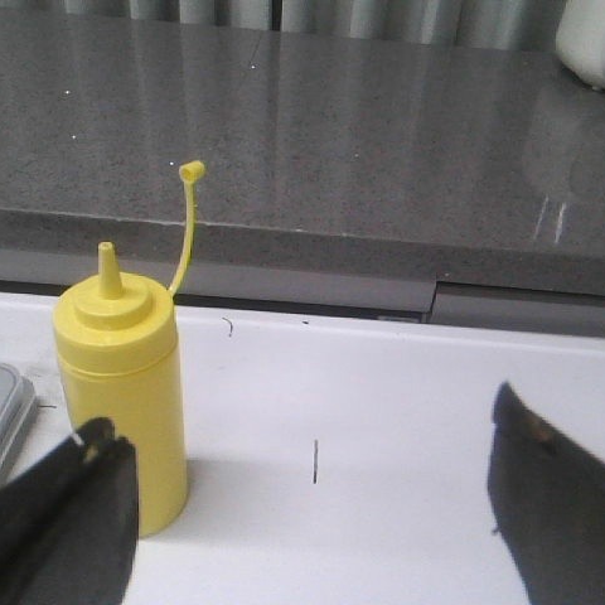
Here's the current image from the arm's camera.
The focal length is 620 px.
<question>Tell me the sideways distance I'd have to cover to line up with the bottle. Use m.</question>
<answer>left by 0.093 m</answer>
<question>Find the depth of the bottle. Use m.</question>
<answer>0.302 m</answer>
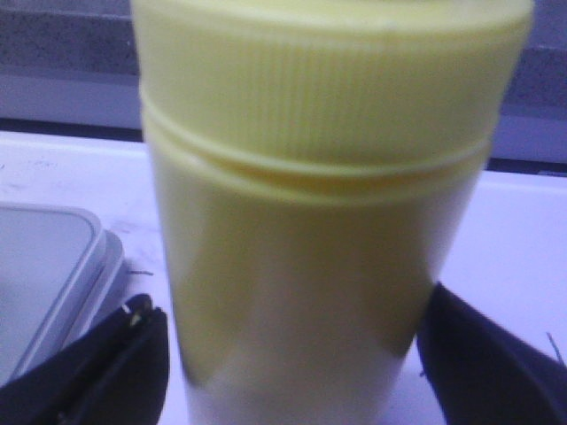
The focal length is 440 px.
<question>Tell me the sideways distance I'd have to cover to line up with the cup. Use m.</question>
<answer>right by 0.003 m</answer>
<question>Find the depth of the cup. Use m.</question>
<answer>0.069 m</answer>
